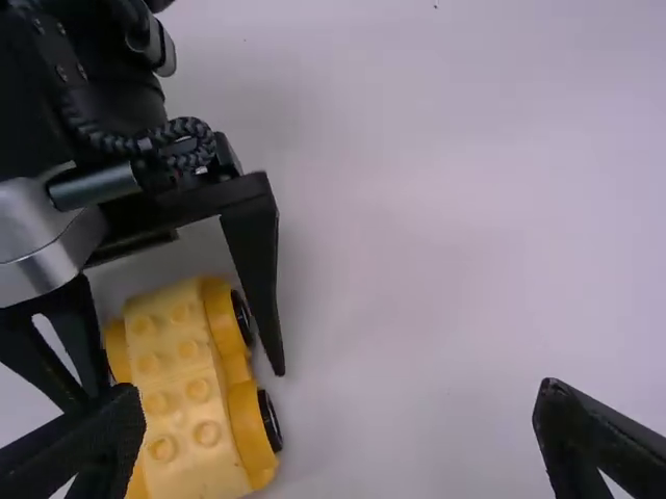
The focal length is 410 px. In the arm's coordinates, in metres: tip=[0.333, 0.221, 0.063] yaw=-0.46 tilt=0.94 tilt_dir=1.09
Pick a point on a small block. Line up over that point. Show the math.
Small block: pixel (206, 431)
Where the gripper would land: (334, 434)
Gap right in the image ≈ -0.047 m
Gap up in the image ≈ -0.001 m
Image right, in the arm's axes = (cos(yaw), sin(yaw)) = (cos(-0.46), sin(-0.46)) = (0.896, -0.444)
Image up, in the arm's axes = (-sin(yaw), cos(yaw)) = (0.444, 0.896)
Move = gap right × image right + gap up × image up = -0.047 × (0.896, -0.444) + (-0.001) × (0.444, 0.896) = (-0.043, 0.020) m
New position = tip + move = (0.333, 0.221) + (-0.043, 0.020) = (0.290, 0.241) m
Distance to move = √((-0.043)² + 0.020²) = 0.047 m
Lined up to begin with (within 0.02 m)? 0.047 ≥ 0.02, so no
